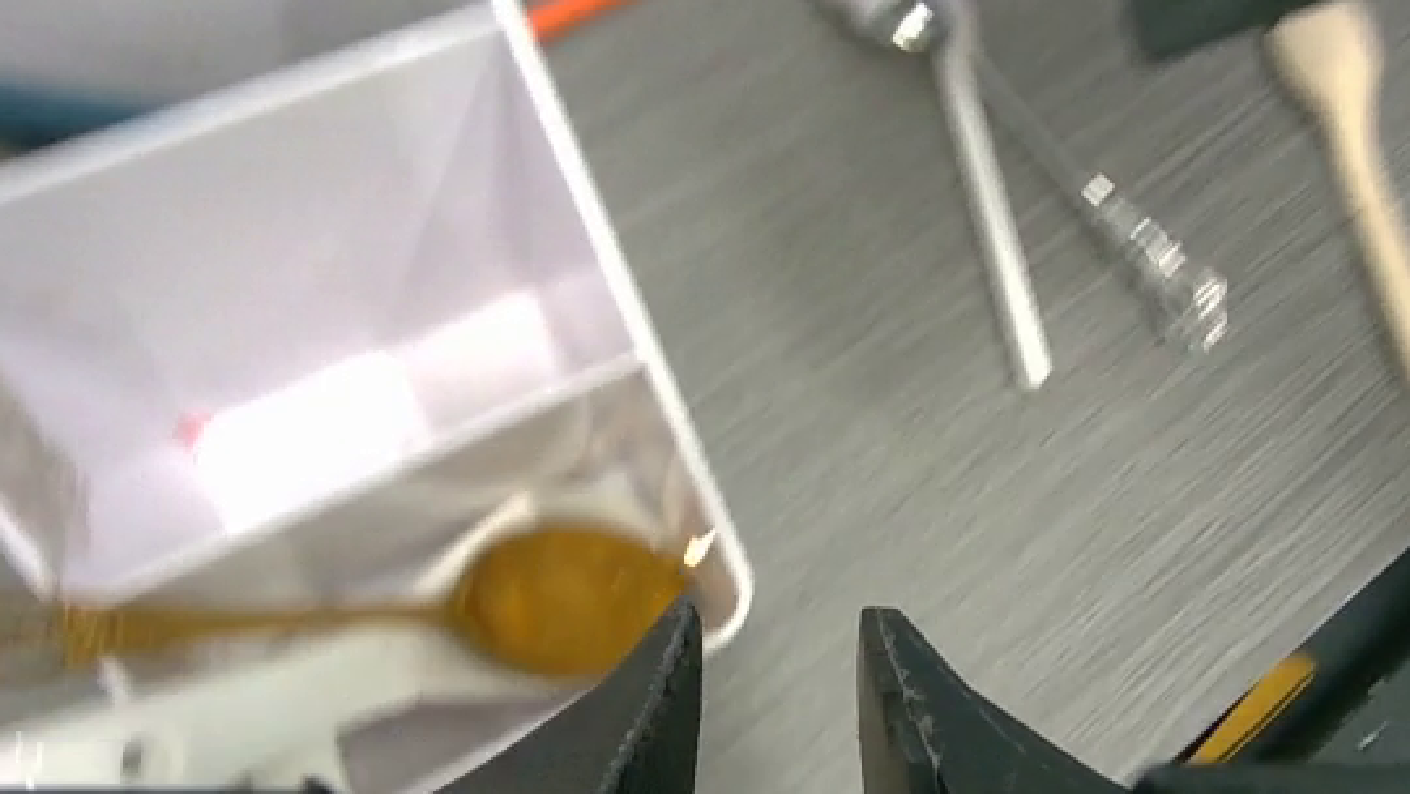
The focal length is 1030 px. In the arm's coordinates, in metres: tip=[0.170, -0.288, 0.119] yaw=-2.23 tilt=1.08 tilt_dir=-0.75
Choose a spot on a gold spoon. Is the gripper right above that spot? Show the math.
Gold spoon: pixel (557, 602)
Where the gripper would land: (755, 635)
Error right in the picture ≈ -0.037 m
Error up in the picture ≈ 0.008 m
Picture right, in the arm's axes = (cos(yaw), sin(yaw)) = (cos(-2.23), sin(-2.23)) = (-0.612, -0.790)
Picture up, in the arm's axes = (-sin(yaw), cos(yaw)) = (0.790, -0.612)
Move = error right · picture right + error up · picture up = -0.037 · (-0.612, -0.790) + 0.008 · (0.790, -0.612) = (0.029, 0.024) m
Target = tip + move = (0.170, -0.288) + (0.029, 0.024) = (0.199, -0.264) m
Distance to move = √(0.029² + 0.024²) = 0.038 m
Lined up (within 0.02 m)? 0.038 ≥ 0.02, so no
